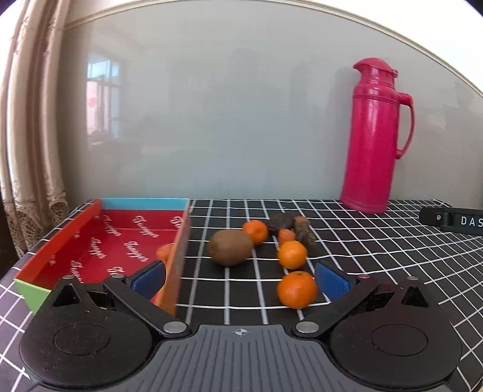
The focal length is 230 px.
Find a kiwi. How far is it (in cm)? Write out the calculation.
Location: (228, 247)
Opposite edges: (207, 248), (253, 248)
Size in pixels = 253 - 207 = 46 px
True size: about 5.9 cm
Distance = focal length * true size / size in pixels = 230 * 5.9 / 46 = 29.5 cm
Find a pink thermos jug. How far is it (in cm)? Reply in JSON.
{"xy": [373, 155], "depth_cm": 44.6}
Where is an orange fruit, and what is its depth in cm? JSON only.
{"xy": [297, 289], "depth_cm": 21.1}
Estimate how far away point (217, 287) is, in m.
0.25
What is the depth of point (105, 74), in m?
0.43
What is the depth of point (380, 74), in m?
0.38
